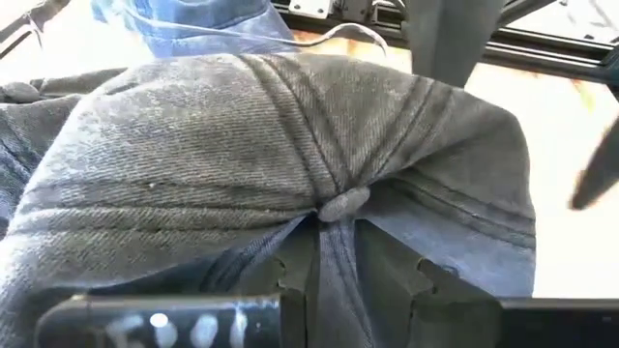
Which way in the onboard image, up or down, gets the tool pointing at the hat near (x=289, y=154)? Up
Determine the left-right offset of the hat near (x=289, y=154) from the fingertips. Left: 1.7 cm
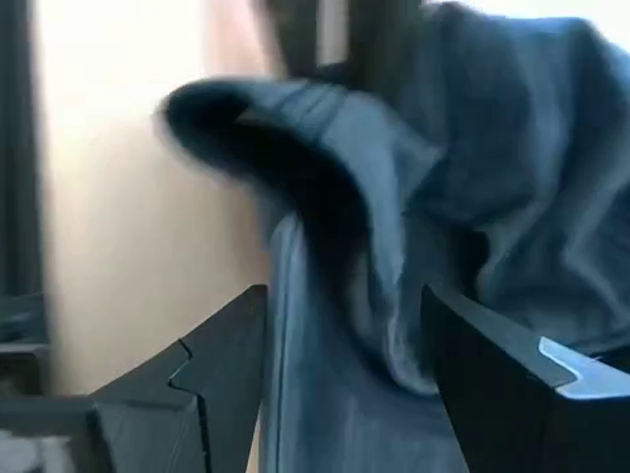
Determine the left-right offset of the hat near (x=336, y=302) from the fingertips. Left: 0.4 cm
